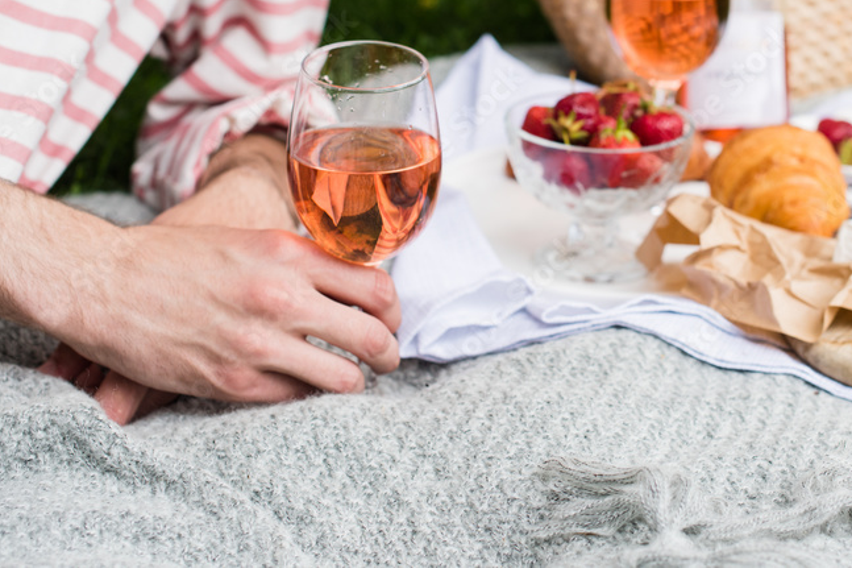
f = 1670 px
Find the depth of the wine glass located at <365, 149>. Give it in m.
0.844 metres.
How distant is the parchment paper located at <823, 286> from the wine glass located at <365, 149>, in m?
0.300 metres.
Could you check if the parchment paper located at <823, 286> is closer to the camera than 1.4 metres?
Yep.
